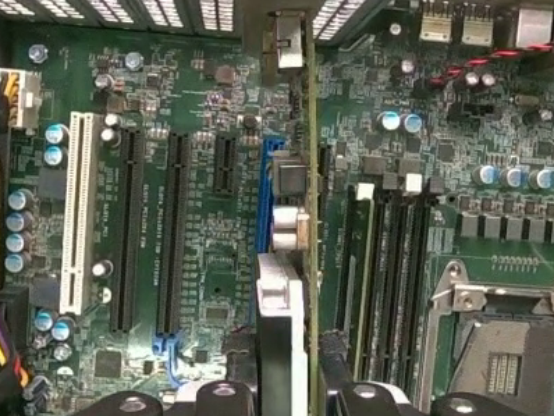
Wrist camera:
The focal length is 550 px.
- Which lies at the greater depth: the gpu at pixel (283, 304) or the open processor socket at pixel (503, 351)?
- the open processor socket
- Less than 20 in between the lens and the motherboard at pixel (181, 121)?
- yes
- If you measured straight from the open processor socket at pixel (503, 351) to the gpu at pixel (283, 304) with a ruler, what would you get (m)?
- 0.166 m
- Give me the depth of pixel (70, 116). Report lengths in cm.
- 22.1 cm
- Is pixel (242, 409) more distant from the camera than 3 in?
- yes
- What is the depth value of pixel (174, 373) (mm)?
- 246 mm
